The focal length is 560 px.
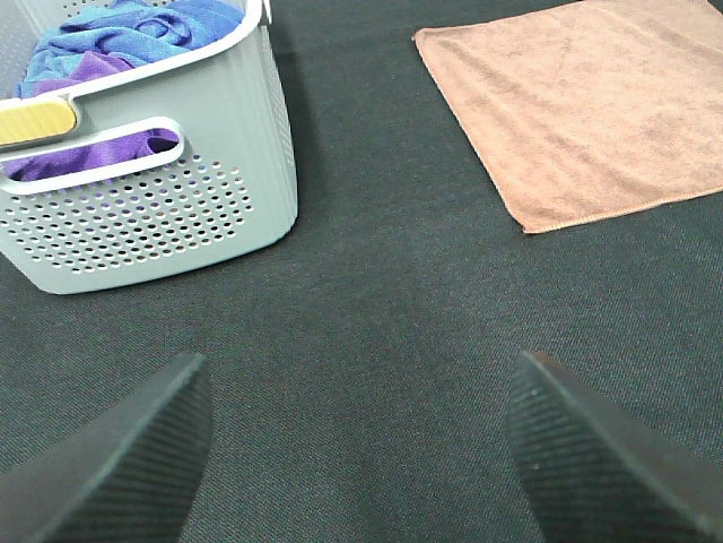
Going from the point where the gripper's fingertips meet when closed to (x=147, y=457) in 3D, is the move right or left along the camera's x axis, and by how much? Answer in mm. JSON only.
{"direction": "left", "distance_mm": 33}

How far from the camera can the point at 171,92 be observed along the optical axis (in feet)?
1.123

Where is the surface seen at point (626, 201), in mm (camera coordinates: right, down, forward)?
(224, -38, 472)

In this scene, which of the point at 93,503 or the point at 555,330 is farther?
the point at 555,330

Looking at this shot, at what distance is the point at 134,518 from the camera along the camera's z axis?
0.083m

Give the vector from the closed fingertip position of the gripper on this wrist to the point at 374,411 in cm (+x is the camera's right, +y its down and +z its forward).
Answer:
(1.0, 8.0, 25.8)

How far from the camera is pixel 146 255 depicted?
444mm

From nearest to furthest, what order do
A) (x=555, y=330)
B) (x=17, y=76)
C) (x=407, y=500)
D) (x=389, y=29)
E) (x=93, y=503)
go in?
(x=93, y=503) < (x=407, y=500) < (x=555, y=330) < (x=17, y=76) < (x=389, y=29)

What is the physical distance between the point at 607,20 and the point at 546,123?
0.201 meters

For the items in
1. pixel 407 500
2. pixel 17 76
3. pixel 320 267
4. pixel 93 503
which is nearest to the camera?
pixel 93 503

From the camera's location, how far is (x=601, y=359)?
0.386 m

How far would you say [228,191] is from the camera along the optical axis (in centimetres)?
42.1

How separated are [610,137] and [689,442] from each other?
28.7cm

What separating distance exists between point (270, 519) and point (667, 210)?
0.382 meters

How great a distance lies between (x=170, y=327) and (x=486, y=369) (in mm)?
245

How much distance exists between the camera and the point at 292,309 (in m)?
0.440

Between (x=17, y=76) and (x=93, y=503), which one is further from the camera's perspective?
(x=17, y=76)

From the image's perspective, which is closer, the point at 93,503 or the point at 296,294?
the point at 93,503

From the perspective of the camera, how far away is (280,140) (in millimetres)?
434

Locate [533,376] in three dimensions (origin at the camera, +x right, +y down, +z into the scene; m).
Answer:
(0.033, 0.024, 0.106)

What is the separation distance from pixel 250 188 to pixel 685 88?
1.442 ft

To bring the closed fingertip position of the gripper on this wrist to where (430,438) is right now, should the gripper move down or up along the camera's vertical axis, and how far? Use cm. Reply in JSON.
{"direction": "down", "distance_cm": 9.2}

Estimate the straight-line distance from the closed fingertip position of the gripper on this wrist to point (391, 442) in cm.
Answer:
26.2

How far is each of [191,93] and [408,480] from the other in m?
0.275

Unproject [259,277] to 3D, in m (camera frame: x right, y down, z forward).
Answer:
(-0.083, 0.026, 0.464)

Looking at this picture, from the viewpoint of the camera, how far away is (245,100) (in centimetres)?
36.9

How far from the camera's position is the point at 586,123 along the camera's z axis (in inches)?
21.23
